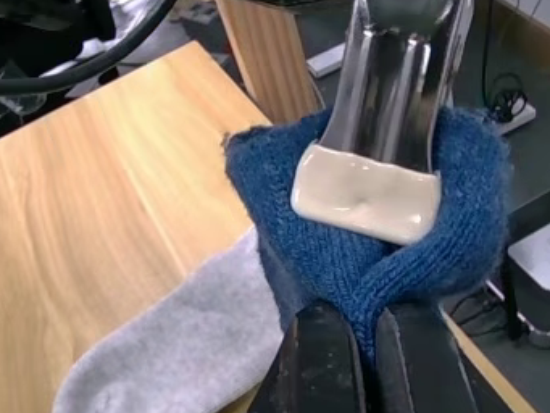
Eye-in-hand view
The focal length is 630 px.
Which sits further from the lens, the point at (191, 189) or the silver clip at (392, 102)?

point at (191, 189)

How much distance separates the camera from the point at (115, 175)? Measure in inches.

18.7

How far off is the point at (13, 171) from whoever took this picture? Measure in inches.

20.3

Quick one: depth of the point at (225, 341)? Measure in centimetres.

33.4

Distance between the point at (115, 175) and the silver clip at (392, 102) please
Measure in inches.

15.8

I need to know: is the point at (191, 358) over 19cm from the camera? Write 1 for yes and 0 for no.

1

